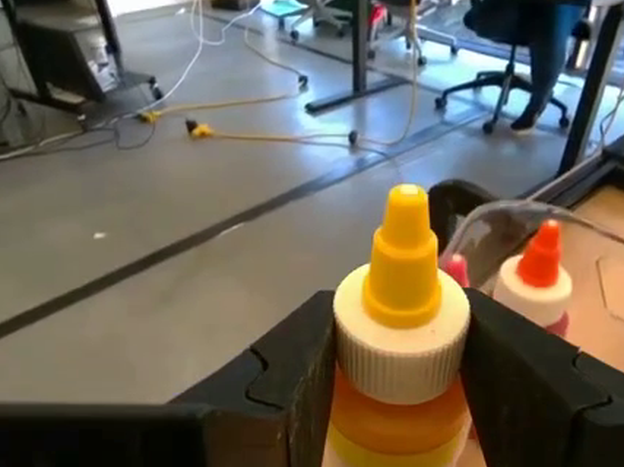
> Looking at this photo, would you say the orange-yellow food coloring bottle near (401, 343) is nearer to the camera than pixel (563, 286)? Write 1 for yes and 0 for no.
1
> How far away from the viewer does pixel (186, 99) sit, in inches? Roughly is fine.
111 inches
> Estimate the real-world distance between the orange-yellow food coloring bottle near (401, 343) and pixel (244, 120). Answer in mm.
2574 millimeters
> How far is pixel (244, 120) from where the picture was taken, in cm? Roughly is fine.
255 centimeters
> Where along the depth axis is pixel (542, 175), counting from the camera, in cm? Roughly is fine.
198 centimeters
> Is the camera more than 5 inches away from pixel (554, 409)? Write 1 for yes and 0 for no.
0
